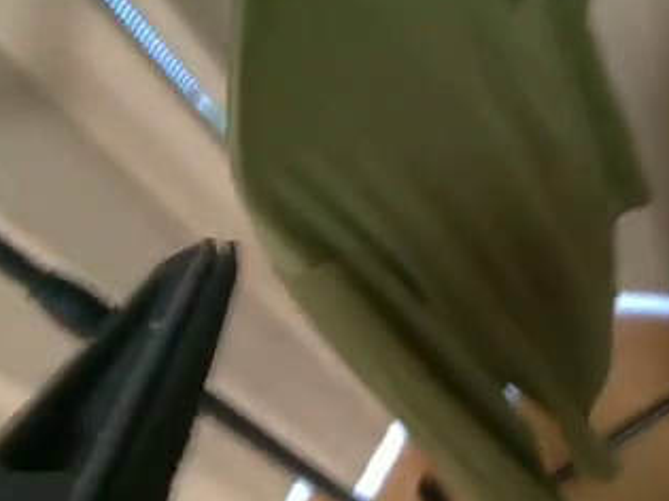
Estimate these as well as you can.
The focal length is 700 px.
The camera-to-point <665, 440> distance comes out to 996 mm.
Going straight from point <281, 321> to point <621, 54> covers 534 mm.
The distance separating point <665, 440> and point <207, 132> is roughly 809 mm.
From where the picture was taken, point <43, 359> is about 847 mm away.
